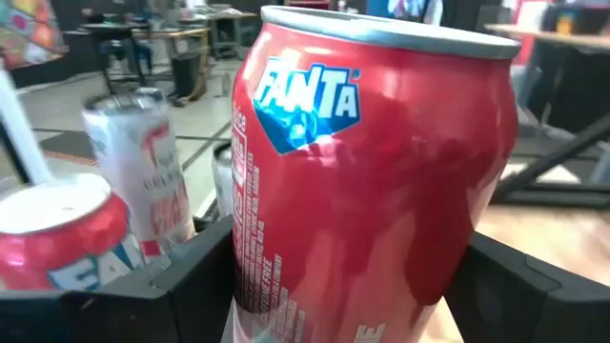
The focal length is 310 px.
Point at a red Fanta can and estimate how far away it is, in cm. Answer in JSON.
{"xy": [376, 115], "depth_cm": 4.8}
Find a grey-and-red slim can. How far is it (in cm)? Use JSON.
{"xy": [128, 123], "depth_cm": 20.5}
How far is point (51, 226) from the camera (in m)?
0.148
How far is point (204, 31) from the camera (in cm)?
437.0
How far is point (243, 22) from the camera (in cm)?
475.7
